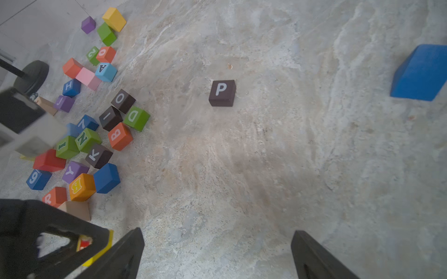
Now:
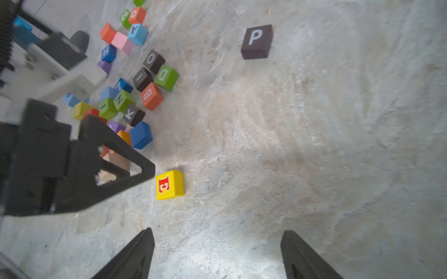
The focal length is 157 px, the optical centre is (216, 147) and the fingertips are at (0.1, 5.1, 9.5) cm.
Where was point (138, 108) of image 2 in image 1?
[104, 147]
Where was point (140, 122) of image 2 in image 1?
[106, 164]
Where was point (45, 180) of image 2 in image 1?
out of view
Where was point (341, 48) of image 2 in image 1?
[290, 104]
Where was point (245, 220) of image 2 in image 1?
[220, 268]
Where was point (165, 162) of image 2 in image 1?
[134, 207]
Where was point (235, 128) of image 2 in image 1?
[207, 171]
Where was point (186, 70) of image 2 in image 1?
[157, 112]
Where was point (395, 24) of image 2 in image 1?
[325, 90]
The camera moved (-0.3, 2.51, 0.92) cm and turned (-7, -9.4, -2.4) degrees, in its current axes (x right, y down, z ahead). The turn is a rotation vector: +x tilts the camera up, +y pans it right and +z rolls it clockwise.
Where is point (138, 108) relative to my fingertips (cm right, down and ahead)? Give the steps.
In image 1: (104, 147)
Lens distortion: small, but non-square pixels can throw off triangulation
Estimated depth ≈ 26.1 cm
Right of the camera ≈ -13.0 cm
Down from the camera ≈ -6.2 cm
Offset = (right, down, depth) - fingertips = (-13.0, -6.2, 26.1) - (0.1, 5.1, 9.5) = (-13.1, -11.3, 16.6) cm
Would the fingertips close on that exact spot? no
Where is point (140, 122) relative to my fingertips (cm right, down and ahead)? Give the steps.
In image 1: (106, 164)
Lens distortion: small, but non-square pixels can throw off triangulation
Estimated depth ≈ 24.9 cm
Right of the camera ≈ -12.2 cm
Down from the camera ≈ -3.7 cm
Offset = (right, down, depth) - fingertips = (-12.2, -3.7, 24.9) - (0.1, 5.1, 9.5) = (-12.3, -8.8, 15.4) cm
Would the fingertips close on that exact spot? no
